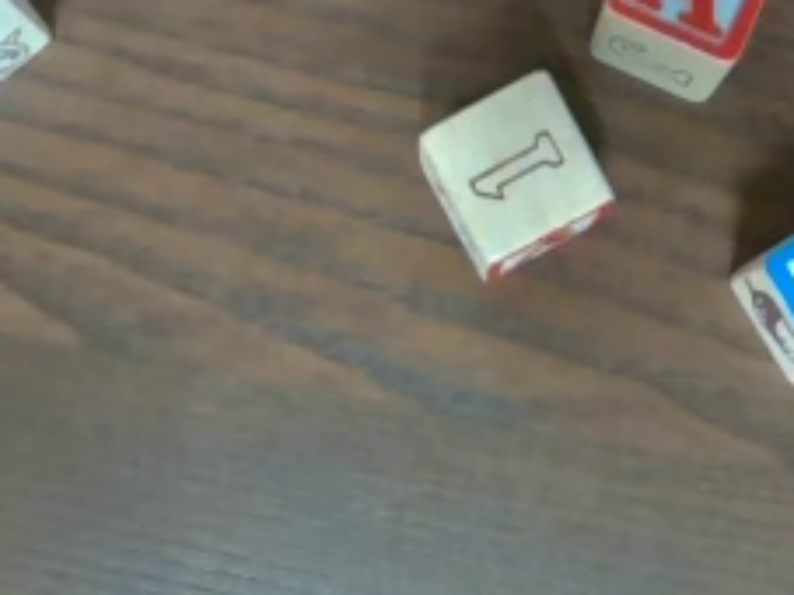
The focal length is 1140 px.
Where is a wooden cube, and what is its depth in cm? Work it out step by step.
Location: (512, 166)
Edges: (477, 102), (554, 248)
Size in pixels = sqrt((554 - 477)^2 + (248 - 102)^2) = 165 px
True size ≈ 3.3 cm
Distance from the camera = focal length * true size / size in pixels = 1140 * 3.3 / 165 = 22.8 cm
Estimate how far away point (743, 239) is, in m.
0.258
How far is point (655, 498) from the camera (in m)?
0.257
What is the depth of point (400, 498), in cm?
25.5
